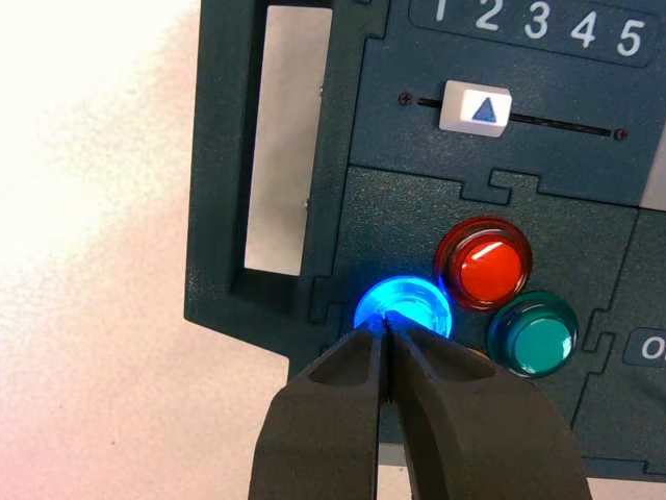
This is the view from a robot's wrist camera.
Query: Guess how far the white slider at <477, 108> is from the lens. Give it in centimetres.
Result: approximately 12.4 centimetres
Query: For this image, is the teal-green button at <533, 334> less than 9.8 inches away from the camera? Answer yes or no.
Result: yes
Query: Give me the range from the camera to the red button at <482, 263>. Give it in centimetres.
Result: approximately 14.2 centimetres
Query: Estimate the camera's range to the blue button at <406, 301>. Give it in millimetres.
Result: approximately 142 millimetres
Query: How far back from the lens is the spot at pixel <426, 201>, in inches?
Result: approximately 5.7 inches
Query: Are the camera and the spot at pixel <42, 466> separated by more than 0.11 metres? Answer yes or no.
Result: yes
